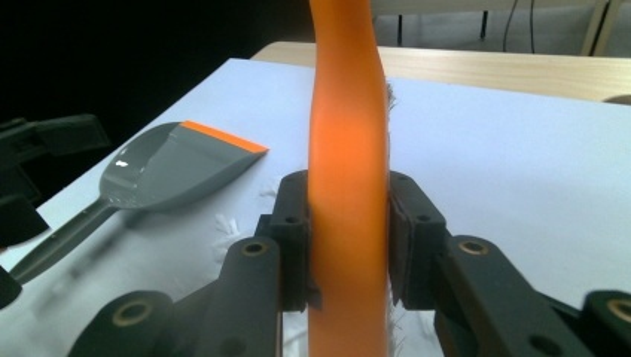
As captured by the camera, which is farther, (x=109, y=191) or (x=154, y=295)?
(x=109, y=191)

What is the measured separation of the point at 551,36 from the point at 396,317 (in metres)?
1.53

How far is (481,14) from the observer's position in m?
1.73

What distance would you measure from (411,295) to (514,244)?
0.573 feet

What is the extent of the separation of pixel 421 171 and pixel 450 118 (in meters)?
0.07

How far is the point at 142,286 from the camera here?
28.5cm

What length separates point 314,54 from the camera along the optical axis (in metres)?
0.53

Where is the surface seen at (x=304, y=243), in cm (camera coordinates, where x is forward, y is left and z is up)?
(7.7, 0.2, -1.5)

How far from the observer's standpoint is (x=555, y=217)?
0.22m

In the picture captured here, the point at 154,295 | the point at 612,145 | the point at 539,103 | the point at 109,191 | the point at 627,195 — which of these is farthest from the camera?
the point at 109,191

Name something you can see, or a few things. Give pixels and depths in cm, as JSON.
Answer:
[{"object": "brush handle", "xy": [350, 194], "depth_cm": 8.4}]

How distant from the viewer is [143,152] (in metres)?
0.42

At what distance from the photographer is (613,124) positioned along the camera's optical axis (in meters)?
0.25

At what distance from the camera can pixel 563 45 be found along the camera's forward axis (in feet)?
4.05

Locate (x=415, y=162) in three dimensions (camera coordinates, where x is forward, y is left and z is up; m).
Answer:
(0.287, -0.090, 0.014)

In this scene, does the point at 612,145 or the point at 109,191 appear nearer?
the point at 612,145

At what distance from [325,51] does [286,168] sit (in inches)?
9.93

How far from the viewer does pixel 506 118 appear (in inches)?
11.44
